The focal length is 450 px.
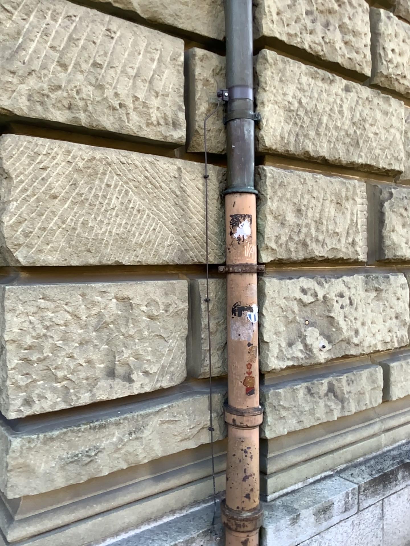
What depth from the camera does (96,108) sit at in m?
1.67

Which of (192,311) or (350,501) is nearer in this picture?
(192,311)

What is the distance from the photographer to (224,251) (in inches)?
79.0

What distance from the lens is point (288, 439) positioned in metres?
2.14

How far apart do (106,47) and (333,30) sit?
4.13 feet

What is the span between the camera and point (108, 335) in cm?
170

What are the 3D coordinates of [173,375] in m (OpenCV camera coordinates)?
(-0.13, 0.45, 1.89)

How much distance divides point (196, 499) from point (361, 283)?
1.33 metres

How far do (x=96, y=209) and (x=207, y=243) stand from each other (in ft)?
1.75

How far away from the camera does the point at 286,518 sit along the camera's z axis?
1.89 m

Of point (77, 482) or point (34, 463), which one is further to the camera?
point (77, 482)

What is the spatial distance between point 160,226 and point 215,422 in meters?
0.90

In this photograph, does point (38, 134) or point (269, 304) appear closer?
point (38, 134)

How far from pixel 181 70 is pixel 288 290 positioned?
1.07 meters

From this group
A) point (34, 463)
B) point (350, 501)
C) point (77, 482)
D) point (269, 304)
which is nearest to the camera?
point (34, 463)

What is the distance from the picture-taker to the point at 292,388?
6.86 feet

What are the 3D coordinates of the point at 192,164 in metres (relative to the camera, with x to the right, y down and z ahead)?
(-0.05, -0.44, 1.94)

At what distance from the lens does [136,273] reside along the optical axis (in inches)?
72.5

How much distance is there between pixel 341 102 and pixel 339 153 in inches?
10.6

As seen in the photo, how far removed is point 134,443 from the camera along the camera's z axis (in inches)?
67.9

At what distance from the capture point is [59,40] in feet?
5.23

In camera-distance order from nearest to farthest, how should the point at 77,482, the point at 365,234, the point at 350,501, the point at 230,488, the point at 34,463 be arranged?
the point at 34,463 < the point at 77,482 < the point at 230,488 < the point at 350,501 < the point at 365,234

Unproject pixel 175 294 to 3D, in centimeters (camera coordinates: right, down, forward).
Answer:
(-12, 11, 190)
